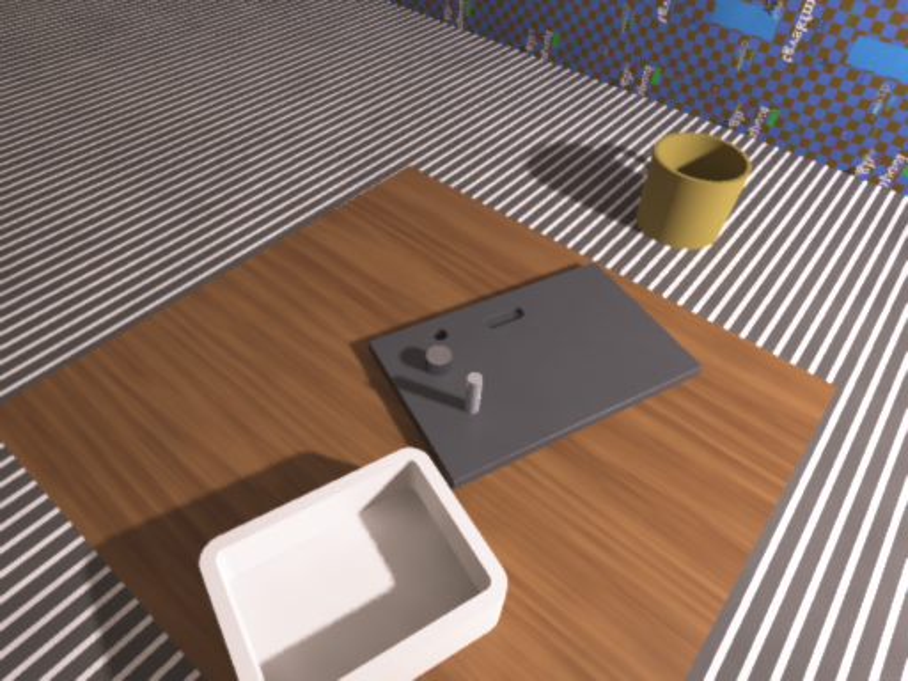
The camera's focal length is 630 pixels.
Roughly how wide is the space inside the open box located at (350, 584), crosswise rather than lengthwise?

80 millimeters

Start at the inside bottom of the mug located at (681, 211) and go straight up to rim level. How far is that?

59 millimeters

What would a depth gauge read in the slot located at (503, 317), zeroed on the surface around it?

4 millimeters

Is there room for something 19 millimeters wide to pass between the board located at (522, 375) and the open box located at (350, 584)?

nope

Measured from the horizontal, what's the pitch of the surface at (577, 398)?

0 deg

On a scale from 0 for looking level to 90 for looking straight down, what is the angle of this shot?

47 deg

